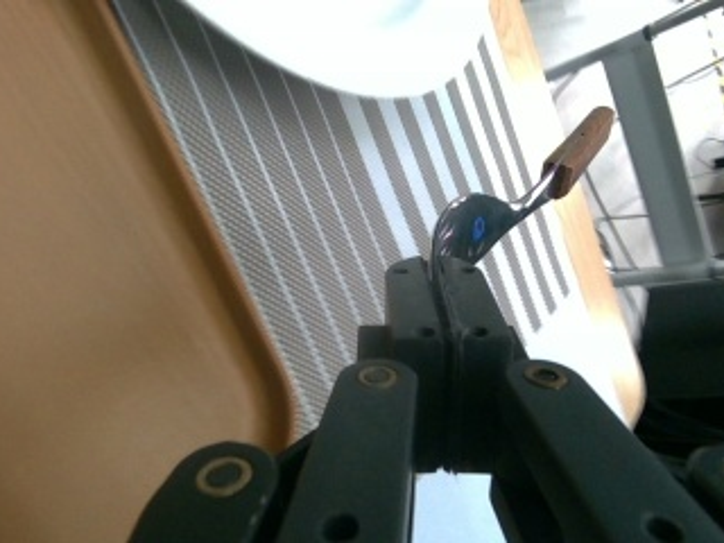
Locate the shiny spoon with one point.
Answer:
(496, 213)

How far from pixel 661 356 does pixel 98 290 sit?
1.993m

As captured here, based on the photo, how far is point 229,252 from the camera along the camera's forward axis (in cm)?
17.0

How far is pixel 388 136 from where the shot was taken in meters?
0.229

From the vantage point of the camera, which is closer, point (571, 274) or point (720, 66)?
point (571, 274)

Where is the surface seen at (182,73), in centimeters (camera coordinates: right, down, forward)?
(-6.0, -6.6, 16.6)

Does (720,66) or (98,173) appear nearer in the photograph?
(98,173)

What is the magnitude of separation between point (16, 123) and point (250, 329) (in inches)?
3.31

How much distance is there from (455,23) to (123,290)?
19.2 centimetres

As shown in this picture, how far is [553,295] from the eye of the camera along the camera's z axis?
32.0 cm

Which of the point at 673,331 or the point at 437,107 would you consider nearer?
the point at 437,107

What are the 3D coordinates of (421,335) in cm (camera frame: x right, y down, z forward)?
(1.1, 1.1, 8.7)

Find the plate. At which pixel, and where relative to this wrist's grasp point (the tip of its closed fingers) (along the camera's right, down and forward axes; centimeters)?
(360, 35), offset (-1.5, -10.3, 8.9)

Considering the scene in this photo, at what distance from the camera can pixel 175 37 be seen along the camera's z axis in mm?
166

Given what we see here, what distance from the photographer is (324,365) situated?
0.192 metres

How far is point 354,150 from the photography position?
0.701 feet

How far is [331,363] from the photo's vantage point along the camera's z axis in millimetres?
194

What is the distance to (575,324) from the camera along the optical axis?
1.104 ft

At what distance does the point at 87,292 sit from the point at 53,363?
0.78 inches
